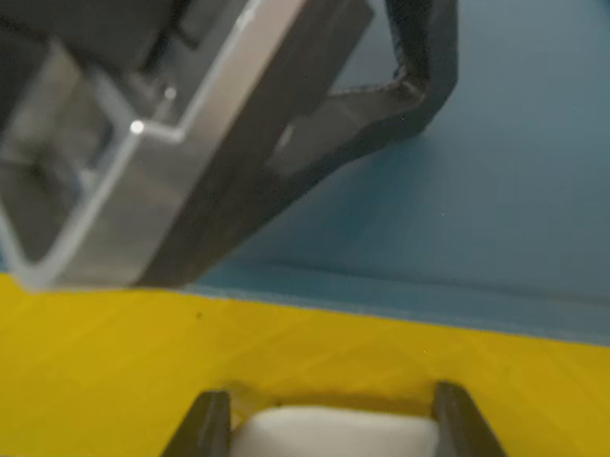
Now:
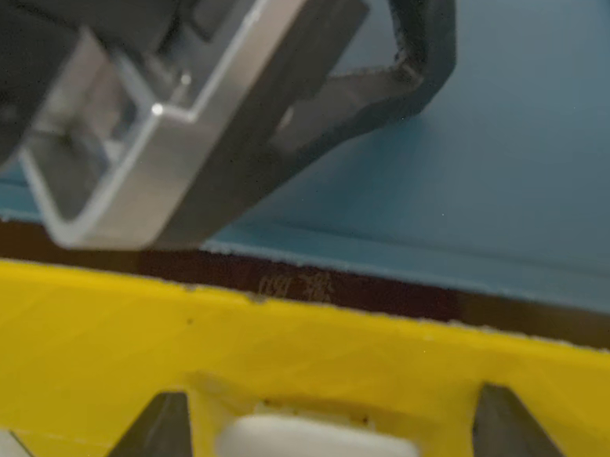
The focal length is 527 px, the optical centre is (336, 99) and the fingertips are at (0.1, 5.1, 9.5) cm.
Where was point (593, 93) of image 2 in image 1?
[605, 111]
